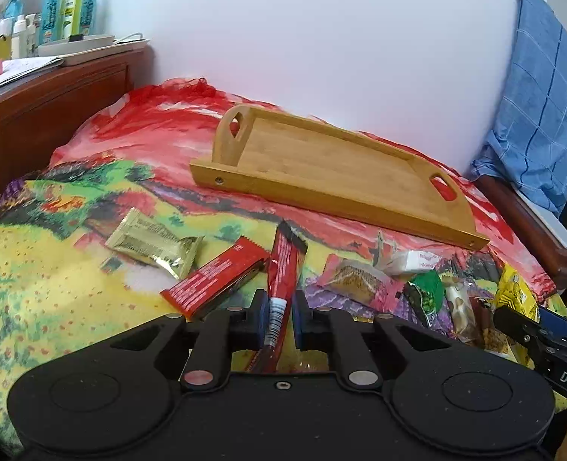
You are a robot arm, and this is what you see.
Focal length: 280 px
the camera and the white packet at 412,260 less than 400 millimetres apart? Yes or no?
yes
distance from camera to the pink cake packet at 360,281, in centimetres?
approximately 20.3 centimetres
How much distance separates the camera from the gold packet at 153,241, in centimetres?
approximately 19.8 centimetres
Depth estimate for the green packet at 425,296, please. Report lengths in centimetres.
approximately 20.8 centimetres
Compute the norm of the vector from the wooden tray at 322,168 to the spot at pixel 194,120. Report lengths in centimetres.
approximately 22.7 centimetres
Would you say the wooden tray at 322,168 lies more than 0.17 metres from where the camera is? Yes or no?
yes
